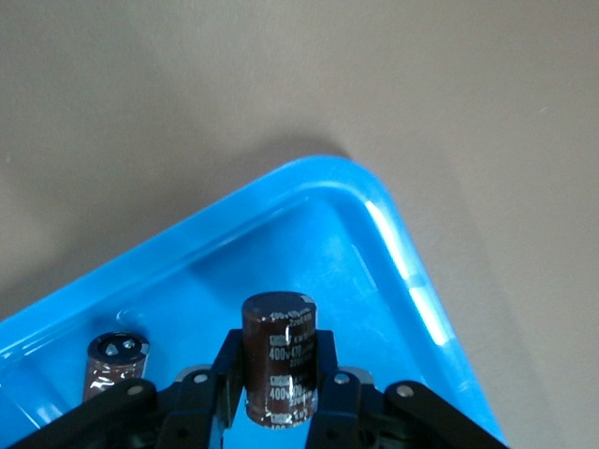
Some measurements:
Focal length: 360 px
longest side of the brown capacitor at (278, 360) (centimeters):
5
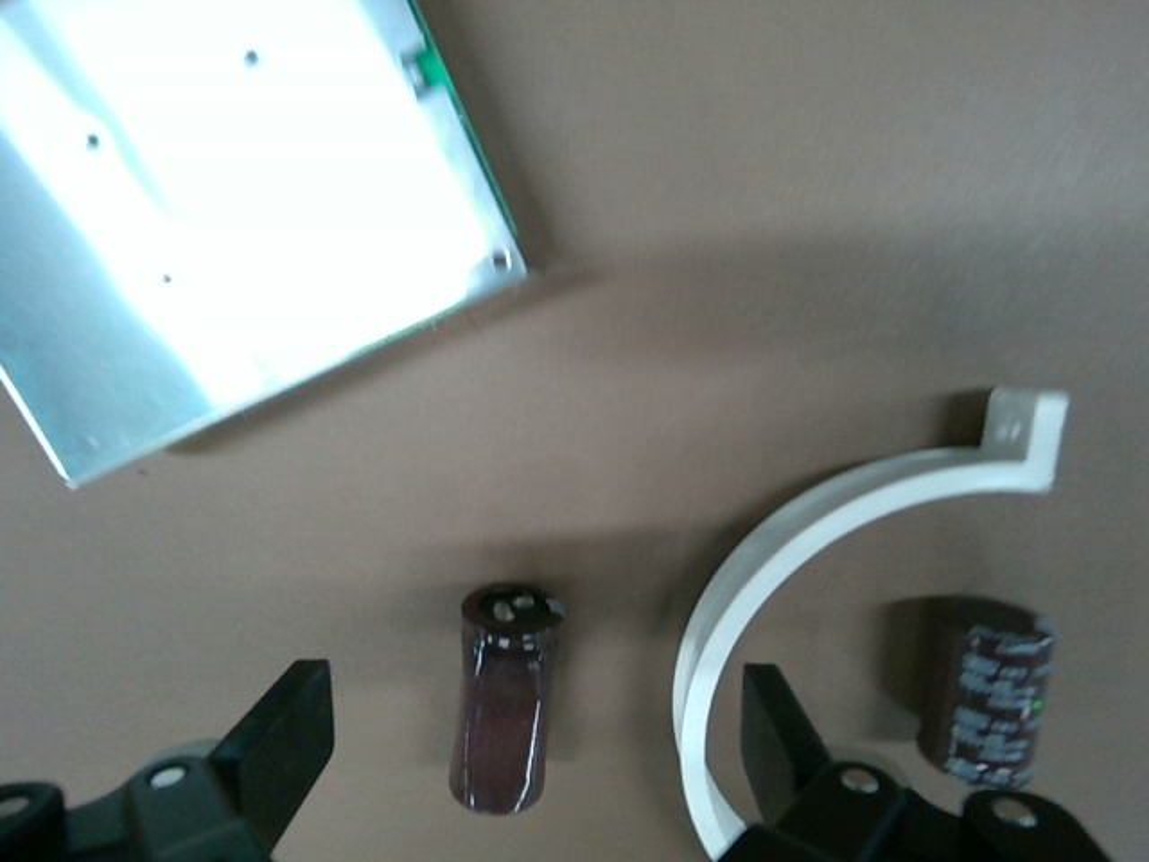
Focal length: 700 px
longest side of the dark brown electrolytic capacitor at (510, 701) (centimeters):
7
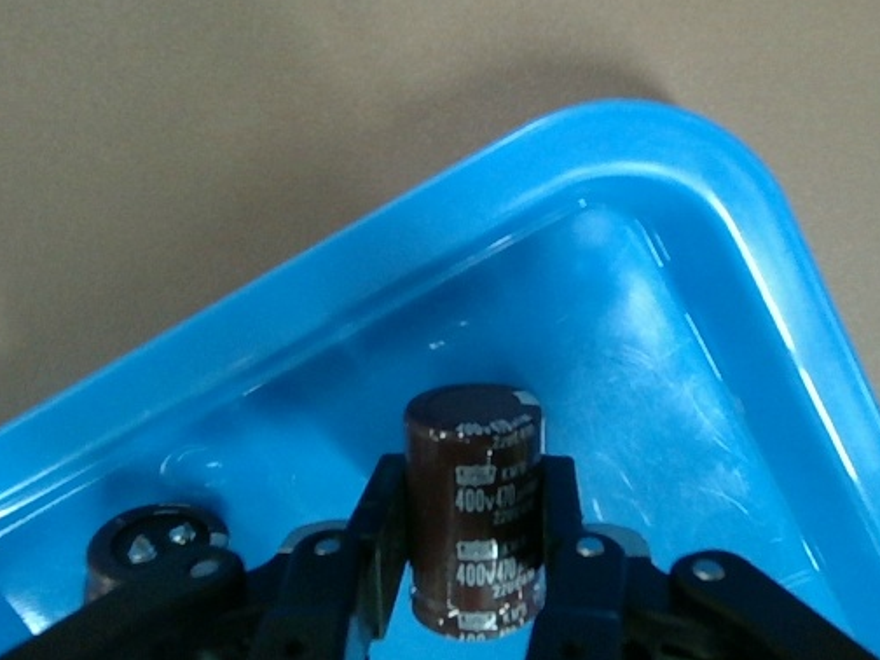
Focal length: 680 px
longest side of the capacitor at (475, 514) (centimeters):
5
